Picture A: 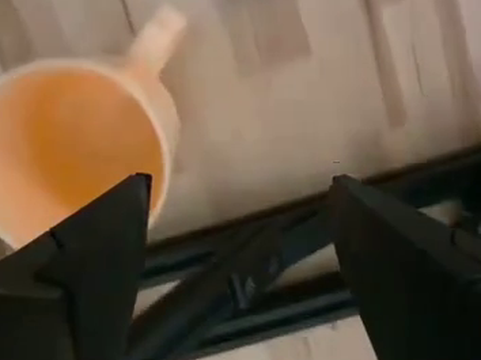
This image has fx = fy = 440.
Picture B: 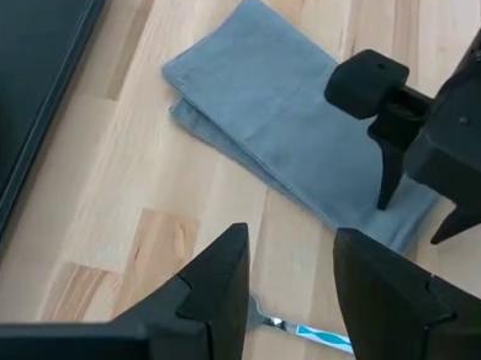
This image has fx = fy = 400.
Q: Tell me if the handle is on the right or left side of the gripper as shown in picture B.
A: right
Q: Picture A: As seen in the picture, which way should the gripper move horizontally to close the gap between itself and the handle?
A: left
